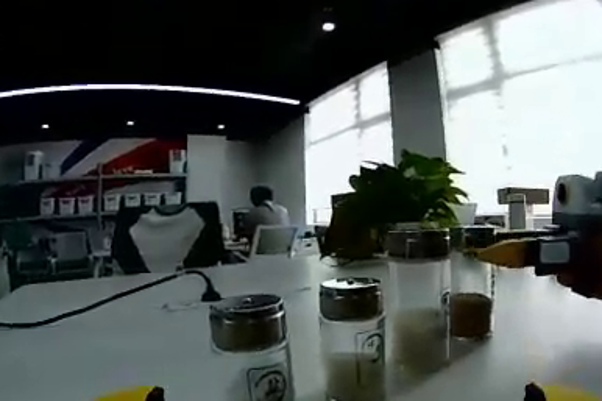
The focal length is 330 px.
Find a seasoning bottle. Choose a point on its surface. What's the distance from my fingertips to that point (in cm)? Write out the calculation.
Where the fingertips would meet: pixel (341, 373), depth ~ 12.4 cm
Seasoning bottle: pixel (353, 314), depth ~ 20.8 cm
Forward = object depth - fingertip depth = 20.8 - 12.4 = 8.4 cm
Right of the fingertips ~ 0.6 cm
Down from the fingertips ~ -0.7 cm
Distance = sqrt(forward**2 + right**2 + down**2) = sqrt(8.4**2 + 0.6**2 + (-0.7)**2) = 8.5 cm
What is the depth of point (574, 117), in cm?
176.8
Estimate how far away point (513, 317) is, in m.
0.390
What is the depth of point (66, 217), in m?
3.375
